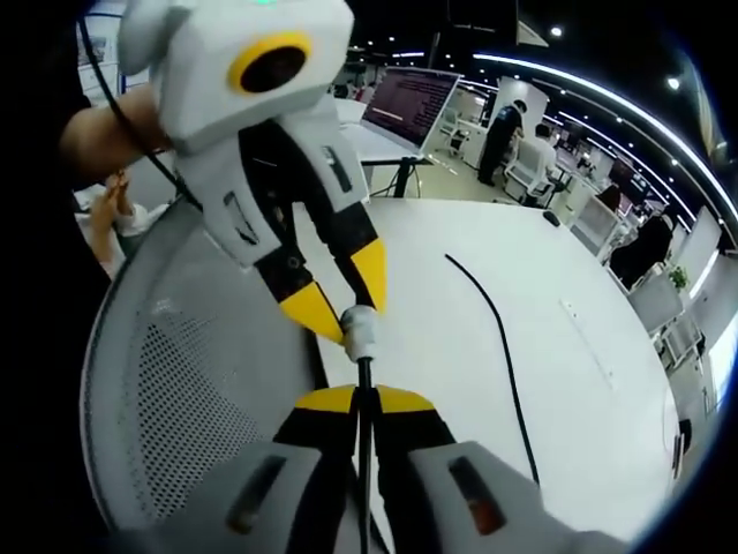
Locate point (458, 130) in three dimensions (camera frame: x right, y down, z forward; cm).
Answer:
(176.2, -293.0, 389.9)

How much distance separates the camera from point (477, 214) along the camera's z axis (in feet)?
2.308

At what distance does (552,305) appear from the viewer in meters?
0.464

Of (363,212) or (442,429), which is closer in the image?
(442,429)

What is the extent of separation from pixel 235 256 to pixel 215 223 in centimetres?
1.7

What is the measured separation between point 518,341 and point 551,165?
2.796m

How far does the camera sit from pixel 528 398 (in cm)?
29.8

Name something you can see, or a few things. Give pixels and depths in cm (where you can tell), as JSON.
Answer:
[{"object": "gland", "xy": [360, 329], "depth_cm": 12.1}, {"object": "cable", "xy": [364, 382]}]

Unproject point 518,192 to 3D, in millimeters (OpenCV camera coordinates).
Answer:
(2100, -1234, 2787)

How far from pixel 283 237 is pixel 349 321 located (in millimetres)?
54

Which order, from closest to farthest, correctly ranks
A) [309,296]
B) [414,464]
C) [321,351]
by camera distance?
[414,464]
[309,296]
[321,351]

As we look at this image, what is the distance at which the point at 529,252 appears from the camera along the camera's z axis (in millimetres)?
610

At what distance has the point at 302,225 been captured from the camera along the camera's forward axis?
508 millimetres

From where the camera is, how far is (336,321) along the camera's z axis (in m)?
0.122

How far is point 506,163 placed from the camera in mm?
3010

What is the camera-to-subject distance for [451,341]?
0.363 meters

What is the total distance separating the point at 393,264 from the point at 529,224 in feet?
2.176

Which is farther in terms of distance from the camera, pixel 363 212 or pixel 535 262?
pixel 535 262
